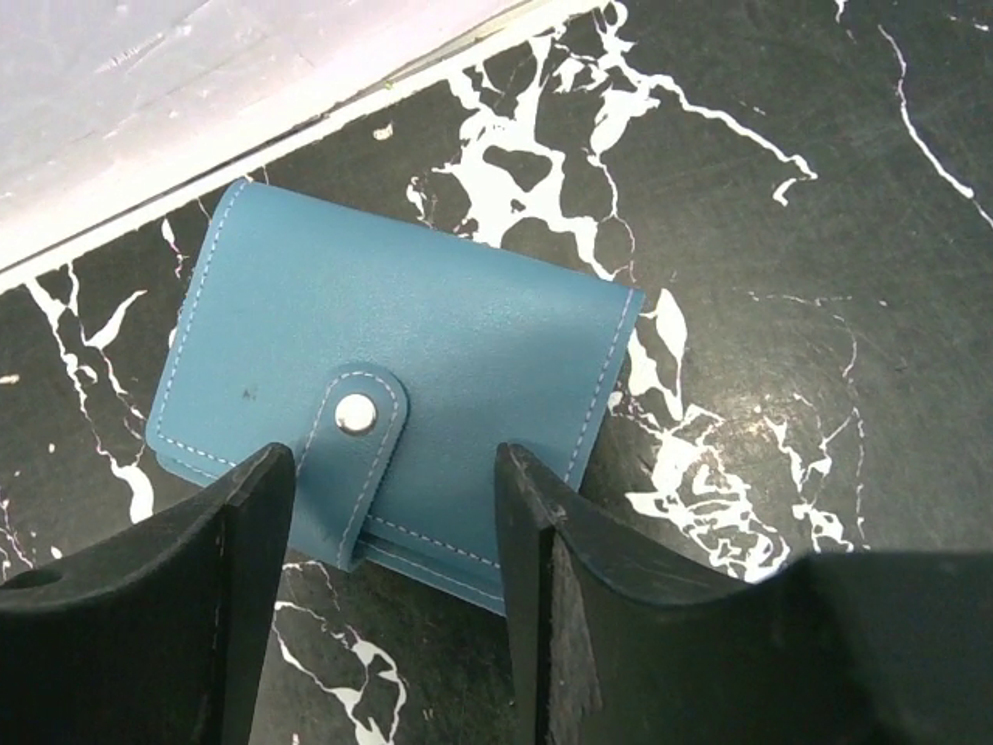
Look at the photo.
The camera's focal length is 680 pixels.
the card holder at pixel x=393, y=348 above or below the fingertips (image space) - above
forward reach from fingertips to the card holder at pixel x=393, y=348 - 2.3 centimeters
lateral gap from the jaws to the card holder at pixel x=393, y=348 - right 0.1 centimeters
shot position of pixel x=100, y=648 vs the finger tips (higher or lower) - lower
